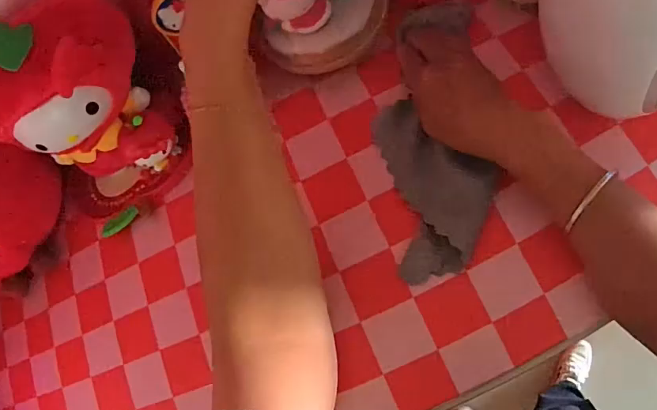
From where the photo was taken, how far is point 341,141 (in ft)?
1.399

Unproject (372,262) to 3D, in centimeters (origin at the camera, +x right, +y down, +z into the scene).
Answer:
(3.5, 4.5, 38.2)

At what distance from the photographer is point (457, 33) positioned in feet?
1.312

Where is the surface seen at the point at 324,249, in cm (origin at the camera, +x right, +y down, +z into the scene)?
(-0.3, 3.6, 39.7)

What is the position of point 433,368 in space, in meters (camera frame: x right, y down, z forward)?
(0.076, 0.121, 0.340)

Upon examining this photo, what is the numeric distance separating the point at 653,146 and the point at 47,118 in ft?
1.697

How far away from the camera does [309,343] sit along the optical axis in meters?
0.311

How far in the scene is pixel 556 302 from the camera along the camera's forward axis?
0.331 meters

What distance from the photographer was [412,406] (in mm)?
334

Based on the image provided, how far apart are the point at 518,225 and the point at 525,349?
0.095 m

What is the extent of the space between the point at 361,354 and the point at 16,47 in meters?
0.355

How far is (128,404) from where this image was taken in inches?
15.60

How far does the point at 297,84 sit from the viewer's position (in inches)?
18.07

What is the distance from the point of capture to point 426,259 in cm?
36.9

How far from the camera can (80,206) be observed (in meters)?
0.483
